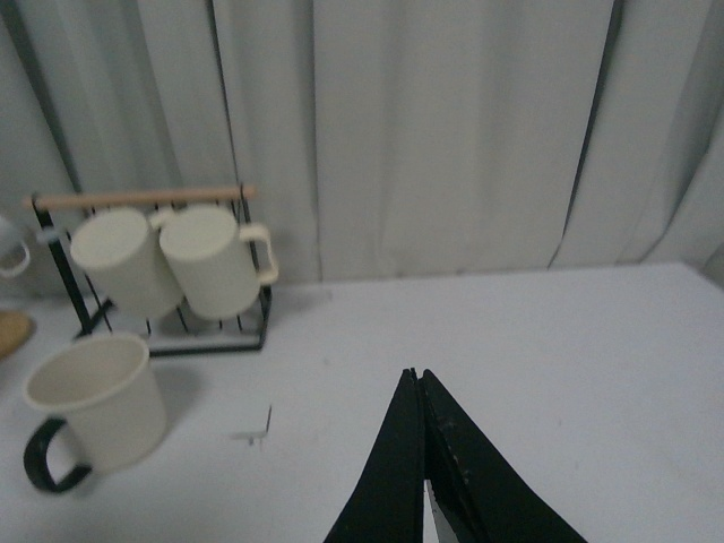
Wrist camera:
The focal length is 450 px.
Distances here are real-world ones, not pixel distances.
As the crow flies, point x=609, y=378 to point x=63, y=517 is 0.515 meters.
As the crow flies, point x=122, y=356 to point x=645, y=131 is 0.620 meters.
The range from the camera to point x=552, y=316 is 0.566 meters.
